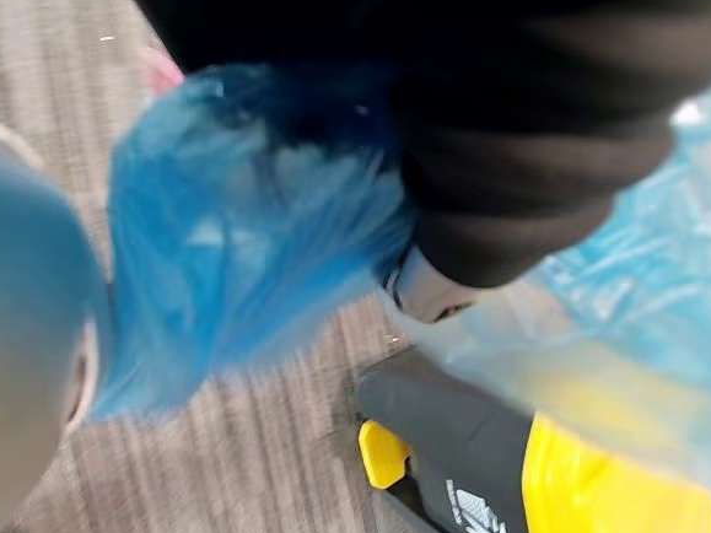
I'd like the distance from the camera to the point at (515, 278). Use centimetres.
Approx. 8.1 cm.

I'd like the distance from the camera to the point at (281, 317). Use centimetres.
Approx. 9.8 cm.

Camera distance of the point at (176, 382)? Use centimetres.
Approx. 10.0 cm.

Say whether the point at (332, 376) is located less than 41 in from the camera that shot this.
Yes.

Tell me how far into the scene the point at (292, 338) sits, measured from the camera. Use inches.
Approx. 4.2 in.

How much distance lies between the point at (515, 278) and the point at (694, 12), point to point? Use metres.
Approx. 0.051 m.

